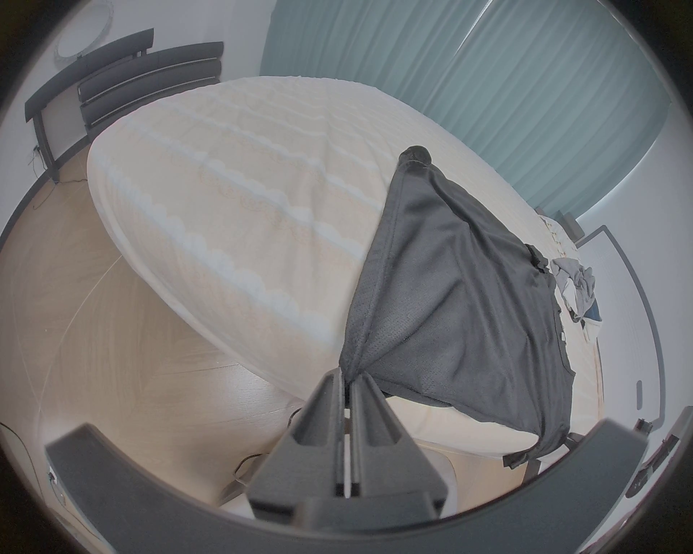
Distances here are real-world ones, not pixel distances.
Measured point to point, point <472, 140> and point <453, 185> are 139.5 centimeters apart.
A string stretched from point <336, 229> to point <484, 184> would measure 63.1 centimeters.
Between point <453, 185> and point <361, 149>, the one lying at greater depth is point <453, 185>.
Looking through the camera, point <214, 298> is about 11.7 centimeters away.
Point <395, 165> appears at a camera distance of 27.4 centimeters.
